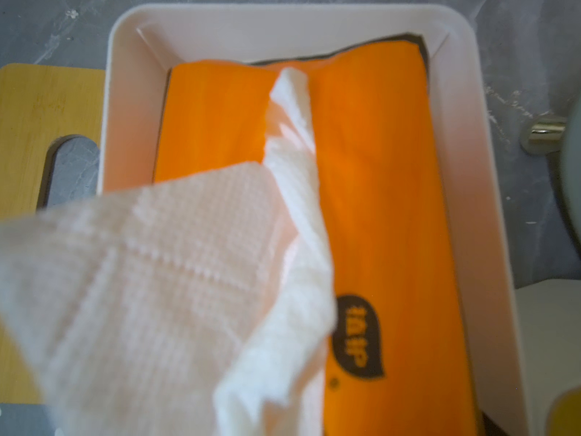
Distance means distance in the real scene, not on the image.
straight-line distance point (66, 180) to point (44, 23)	11.6 centimeters
camera-to-point (533, 97) distance	20.0 centimeters
shallower of point (489, 25) and point (66, 180)	Point (66, 180)
camera range to point (44, 23)	18.8 centimeters
measured depth of point (524, 48)	20.7 centimeters
